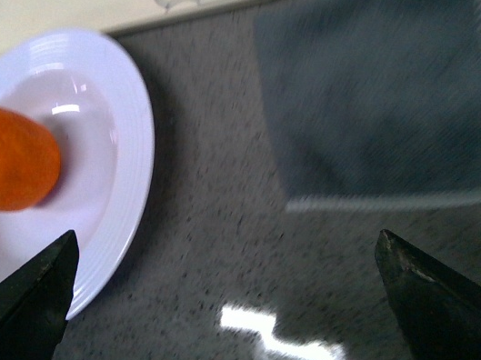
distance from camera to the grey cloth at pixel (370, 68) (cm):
18
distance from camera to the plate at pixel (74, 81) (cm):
27
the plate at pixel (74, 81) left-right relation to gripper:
left
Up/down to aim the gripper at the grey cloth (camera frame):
up
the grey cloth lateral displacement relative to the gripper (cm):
right: 8
